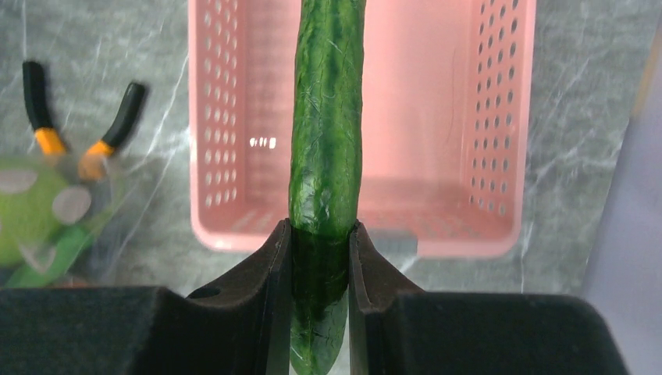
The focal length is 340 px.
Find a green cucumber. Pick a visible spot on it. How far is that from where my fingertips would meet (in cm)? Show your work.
Where the fingertips would meet: pixel (323, 228), depth ~ 14.9 cm
Green cucumber: pixel (327, 152), depth ~ 12.6 cm
Ahead = object depth - fingertip depth = 12.6 - 14.9 = -2.3 cm
Right of the fingertips ~ 0.2 cm
Down from the fingertips ~ -3.1 cm
Straight-line distance = sqrt(ahead**2 + right**2 + down**2) = sqrt((-2.3)**2 + 0.2**2 + (-3.1)**2) = 3.9 cm
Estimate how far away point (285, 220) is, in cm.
13.5
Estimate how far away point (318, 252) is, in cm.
12.4
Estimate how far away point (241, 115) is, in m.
0.283
